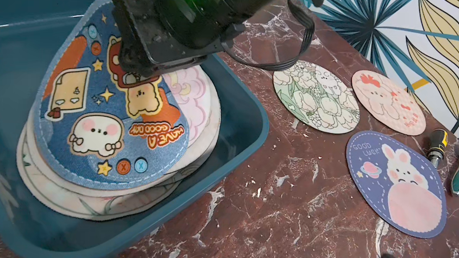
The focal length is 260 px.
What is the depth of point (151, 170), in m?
0.27
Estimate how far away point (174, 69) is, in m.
0.21
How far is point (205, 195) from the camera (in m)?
0.30
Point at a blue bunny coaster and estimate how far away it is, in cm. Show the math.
Pixel: (111, 132)
Edges: (58, 51), (146, 184)
Apparent span = √((146 - 58)² + (184 - 51)²) = 159 px
Physical span ≈ 15.5 cm
Distance = focal length × physical span / apparent span = 260 × 15.5 / 159 = 25.3 cm
